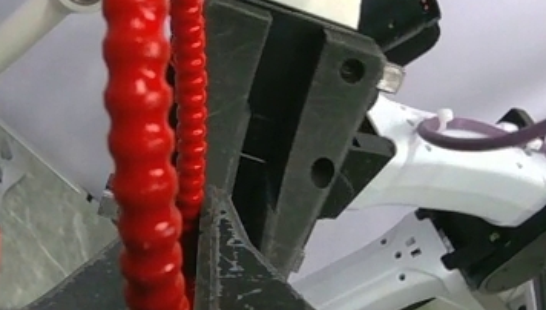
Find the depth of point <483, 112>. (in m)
0.868
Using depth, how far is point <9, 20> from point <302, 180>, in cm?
30.6
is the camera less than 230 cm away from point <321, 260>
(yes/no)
yes
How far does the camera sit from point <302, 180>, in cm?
20.5
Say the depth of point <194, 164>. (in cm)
12.5
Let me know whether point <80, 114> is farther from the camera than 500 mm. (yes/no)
yes
